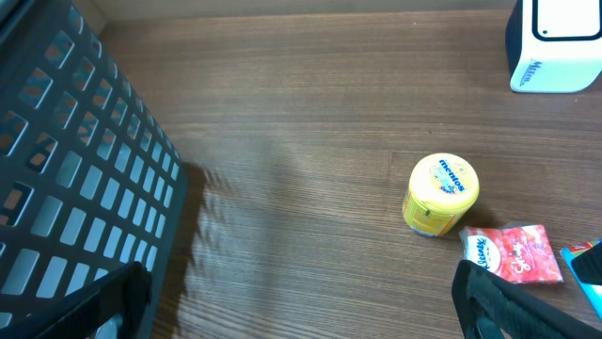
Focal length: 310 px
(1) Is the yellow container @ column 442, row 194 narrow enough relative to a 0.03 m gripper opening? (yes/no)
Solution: No
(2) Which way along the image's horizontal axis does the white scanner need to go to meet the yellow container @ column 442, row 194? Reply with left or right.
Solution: Left
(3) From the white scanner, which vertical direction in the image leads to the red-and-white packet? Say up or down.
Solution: Down
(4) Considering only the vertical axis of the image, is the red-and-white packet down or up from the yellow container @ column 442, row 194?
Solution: Down
